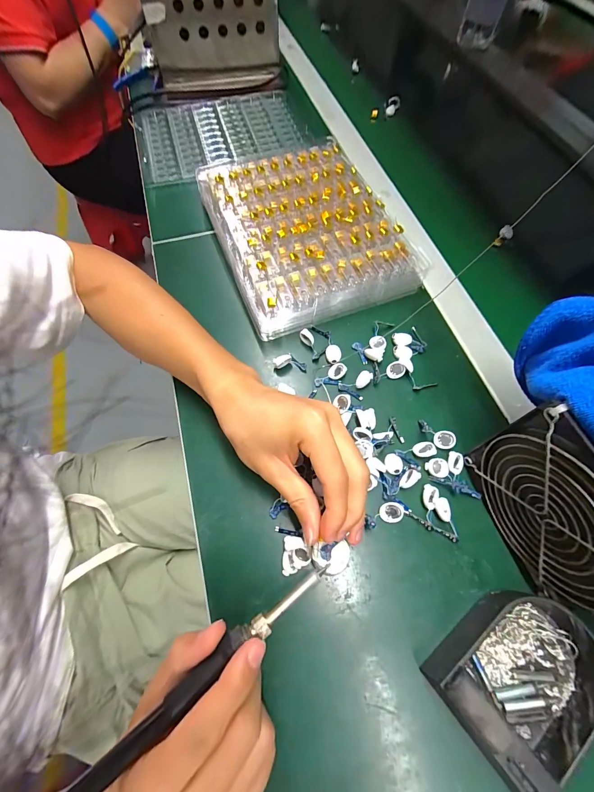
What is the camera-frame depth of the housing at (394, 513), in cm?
27.1
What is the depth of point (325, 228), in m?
0.380
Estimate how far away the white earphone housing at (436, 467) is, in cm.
28.8
